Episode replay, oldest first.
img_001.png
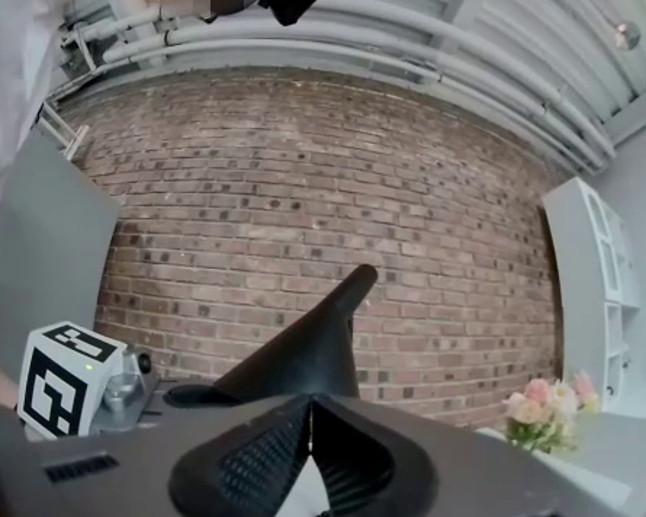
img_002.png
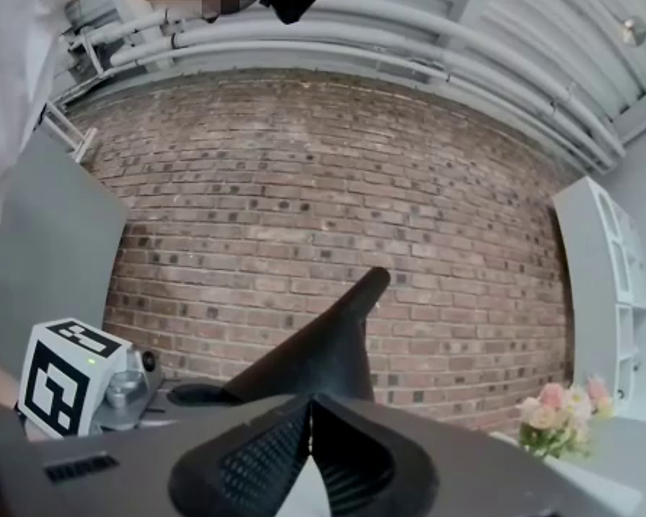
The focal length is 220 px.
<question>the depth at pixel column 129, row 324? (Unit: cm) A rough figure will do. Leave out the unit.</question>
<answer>61</answer>
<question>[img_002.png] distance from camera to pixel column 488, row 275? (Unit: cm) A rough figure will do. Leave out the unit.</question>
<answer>82</answer>
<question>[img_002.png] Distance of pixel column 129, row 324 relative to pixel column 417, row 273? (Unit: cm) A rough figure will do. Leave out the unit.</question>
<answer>108</answer>
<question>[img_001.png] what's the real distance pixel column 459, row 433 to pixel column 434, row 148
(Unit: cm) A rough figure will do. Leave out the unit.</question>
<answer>129</answer>
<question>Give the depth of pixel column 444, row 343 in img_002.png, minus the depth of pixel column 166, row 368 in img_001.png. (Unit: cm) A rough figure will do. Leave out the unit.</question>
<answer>13</answer>
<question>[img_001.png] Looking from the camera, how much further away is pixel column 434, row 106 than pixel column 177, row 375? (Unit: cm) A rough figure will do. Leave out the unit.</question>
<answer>60</answer>
